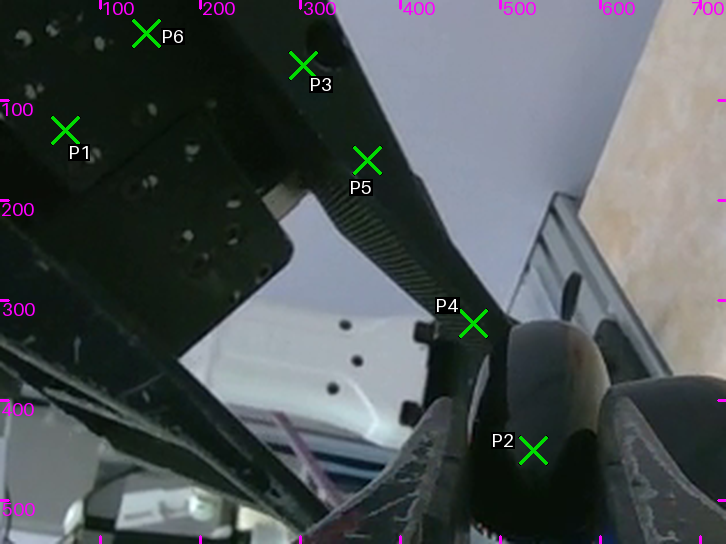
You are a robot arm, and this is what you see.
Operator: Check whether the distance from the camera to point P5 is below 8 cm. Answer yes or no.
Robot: No
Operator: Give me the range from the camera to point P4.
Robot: Somewhere near 18.9 cm.
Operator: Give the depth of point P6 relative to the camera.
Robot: It's roughly 19.7 cm from the lens.
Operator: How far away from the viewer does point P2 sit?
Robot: The camera is 12.7 cm from point P2.
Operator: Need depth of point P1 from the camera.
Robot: The depth is 19.8 cm.
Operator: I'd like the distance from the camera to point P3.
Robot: Somewhere near 18.7 cm.
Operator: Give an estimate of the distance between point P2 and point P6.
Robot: Roughly 11.4 cm.
